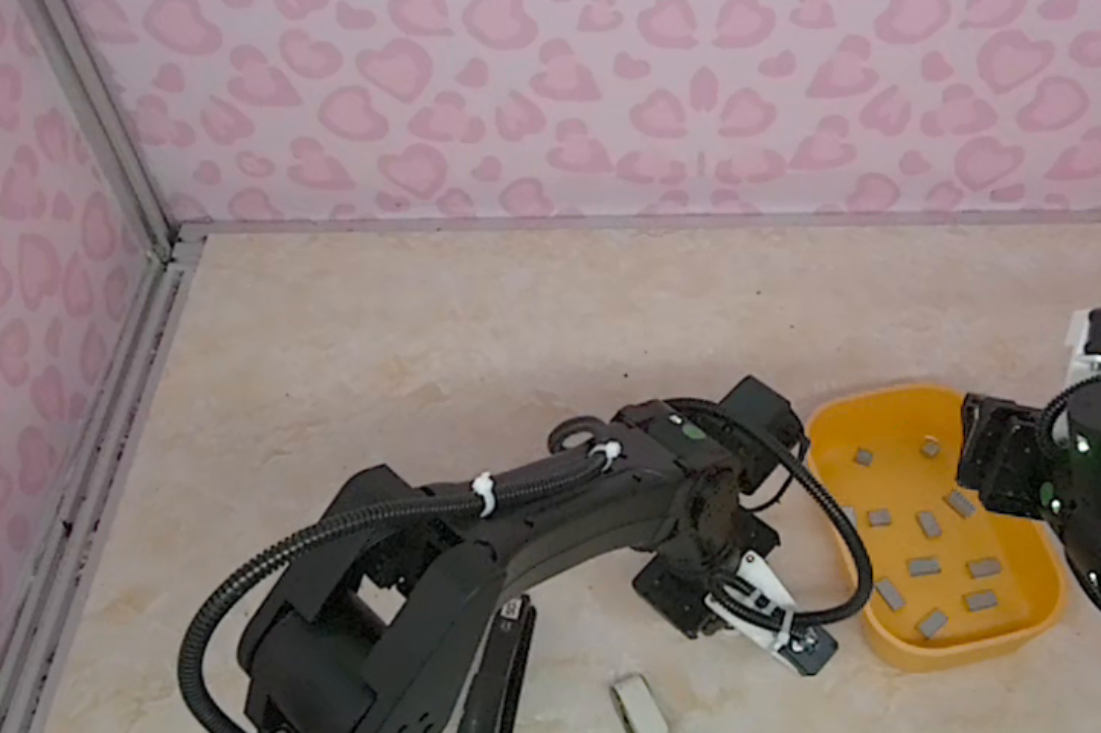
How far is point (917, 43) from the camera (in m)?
1.104
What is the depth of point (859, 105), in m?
1.158
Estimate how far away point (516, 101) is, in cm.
115.0
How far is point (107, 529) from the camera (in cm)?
102.1
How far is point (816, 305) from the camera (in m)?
1.172
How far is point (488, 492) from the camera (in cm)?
55.8
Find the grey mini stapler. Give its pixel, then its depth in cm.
(641, 709), 86.0 cm
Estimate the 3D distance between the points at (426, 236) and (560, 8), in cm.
30.6
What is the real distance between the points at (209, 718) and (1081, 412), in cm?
46.2
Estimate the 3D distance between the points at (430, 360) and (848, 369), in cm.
40.9
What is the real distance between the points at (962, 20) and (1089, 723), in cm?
63.4
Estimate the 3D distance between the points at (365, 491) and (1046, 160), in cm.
90.9
